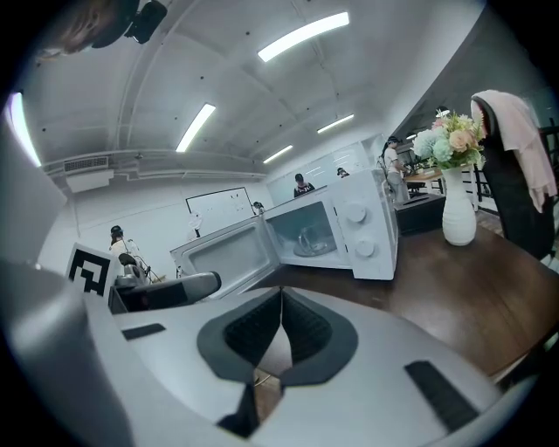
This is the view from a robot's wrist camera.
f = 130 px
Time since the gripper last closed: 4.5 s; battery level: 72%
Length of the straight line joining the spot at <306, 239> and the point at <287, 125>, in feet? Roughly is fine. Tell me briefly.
About 17 ft apart.
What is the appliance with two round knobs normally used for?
Heating food.
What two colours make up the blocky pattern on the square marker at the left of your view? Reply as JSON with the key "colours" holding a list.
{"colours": ["black", "white"]}
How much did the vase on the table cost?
Can't tell from the photo.
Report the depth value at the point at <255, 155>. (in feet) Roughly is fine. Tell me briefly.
I'd say 17 ft.
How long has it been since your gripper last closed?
4.5 seconds.
